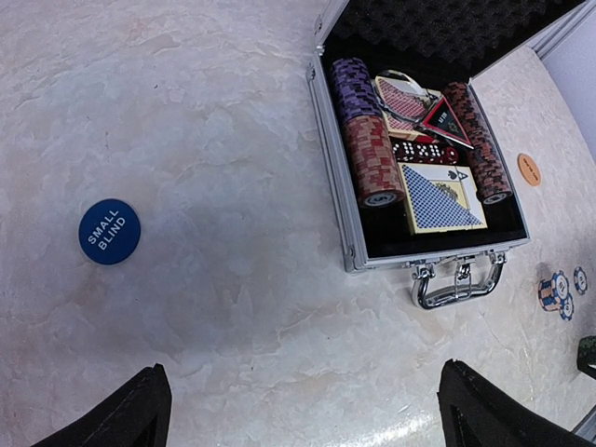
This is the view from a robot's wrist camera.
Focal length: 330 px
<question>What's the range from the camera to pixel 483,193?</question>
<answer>Roughly 0.288 metres.</answer>
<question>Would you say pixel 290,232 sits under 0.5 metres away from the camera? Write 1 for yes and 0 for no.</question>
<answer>1</answer>
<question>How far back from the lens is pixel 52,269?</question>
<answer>Roughly 0.191 metres.</answer>
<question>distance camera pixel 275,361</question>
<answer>Roughly 0.215 metres.</answer>
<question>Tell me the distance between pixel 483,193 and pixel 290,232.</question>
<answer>Roughly 0.195 metres.</answer>
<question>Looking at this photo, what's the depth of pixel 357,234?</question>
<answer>Roughly 0.232 metres.</answer>
